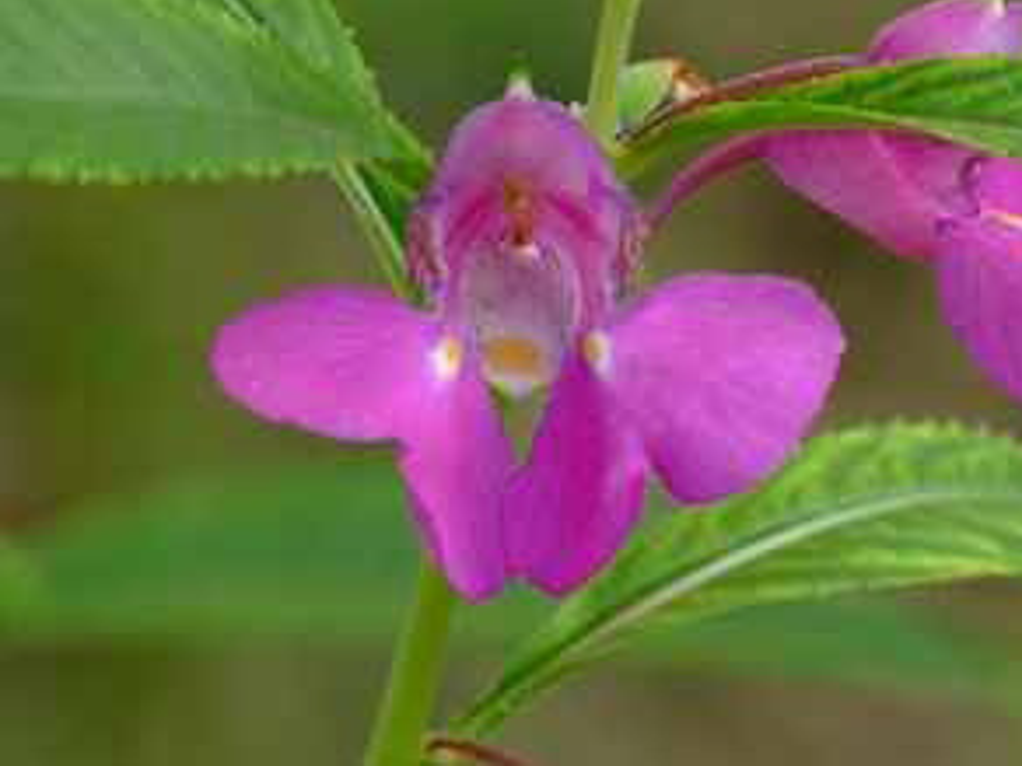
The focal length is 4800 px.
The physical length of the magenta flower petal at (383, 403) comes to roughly 1.9 centimetres.
